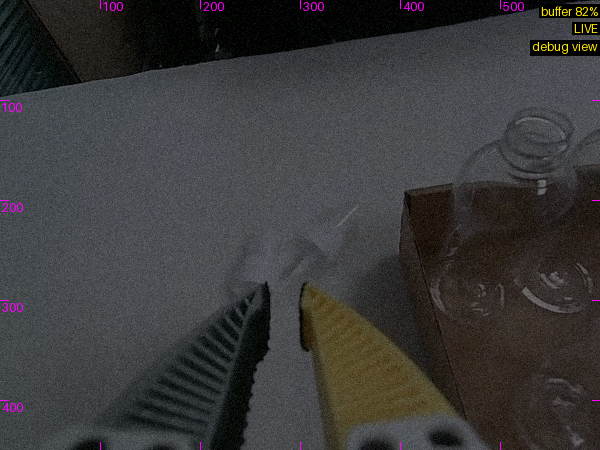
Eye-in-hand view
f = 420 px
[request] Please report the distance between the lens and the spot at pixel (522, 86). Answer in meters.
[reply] 0.339 m.
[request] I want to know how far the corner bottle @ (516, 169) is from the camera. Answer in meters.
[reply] 0.159 m.
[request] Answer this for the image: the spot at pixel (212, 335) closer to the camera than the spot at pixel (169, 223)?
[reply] Yes.
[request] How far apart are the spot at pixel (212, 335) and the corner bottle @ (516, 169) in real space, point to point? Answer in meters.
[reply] 0.125 m.
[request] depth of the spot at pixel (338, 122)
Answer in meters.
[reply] 0.332 m.
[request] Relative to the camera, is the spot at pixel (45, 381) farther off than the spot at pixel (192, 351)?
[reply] Yes.
